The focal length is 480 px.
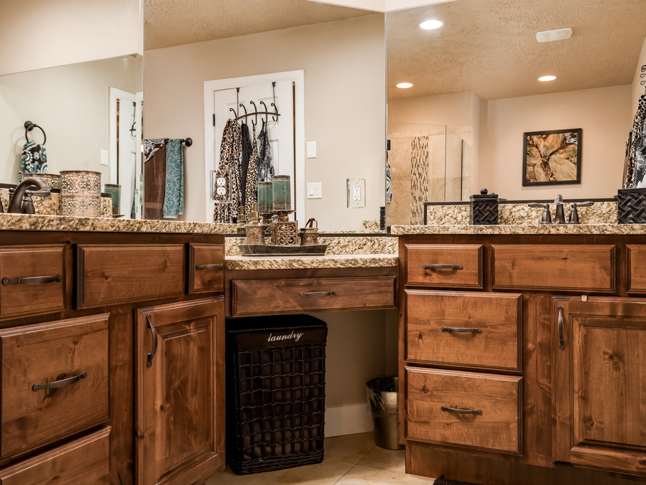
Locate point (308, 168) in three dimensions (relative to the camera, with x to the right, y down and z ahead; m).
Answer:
(-0.07, -0.36, 2.31)

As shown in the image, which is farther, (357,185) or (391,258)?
(357,185)

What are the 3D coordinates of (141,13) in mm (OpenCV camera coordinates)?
(-784, -988, 2083)

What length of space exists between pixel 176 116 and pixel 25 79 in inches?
26.9

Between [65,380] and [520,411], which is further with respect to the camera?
[520,411]

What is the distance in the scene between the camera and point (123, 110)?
195 cm

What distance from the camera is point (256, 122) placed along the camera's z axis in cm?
228

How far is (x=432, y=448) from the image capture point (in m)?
1.78

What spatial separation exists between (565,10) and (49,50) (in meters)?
2.08

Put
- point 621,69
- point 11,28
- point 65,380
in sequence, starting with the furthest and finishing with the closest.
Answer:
point 621,69 → point 11,28 → point 65,380

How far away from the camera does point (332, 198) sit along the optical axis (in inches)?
91.6

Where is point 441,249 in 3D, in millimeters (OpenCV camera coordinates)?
(435, 28, 1746)

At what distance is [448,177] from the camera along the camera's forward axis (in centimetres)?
224

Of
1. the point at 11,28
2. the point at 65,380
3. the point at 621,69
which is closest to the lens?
the point at 65,380

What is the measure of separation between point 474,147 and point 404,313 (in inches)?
35.0

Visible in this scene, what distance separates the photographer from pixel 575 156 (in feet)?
6.65

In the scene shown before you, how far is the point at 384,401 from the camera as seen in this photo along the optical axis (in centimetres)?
214

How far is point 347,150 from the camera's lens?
2.34 metres

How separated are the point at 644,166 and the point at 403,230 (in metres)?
1.07

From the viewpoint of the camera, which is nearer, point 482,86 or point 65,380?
point 65,380

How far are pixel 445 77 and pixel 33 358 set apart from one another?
2001 mm

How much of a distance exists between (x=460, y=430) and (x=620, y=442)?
503mm

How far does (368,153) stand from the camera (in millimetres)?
2346
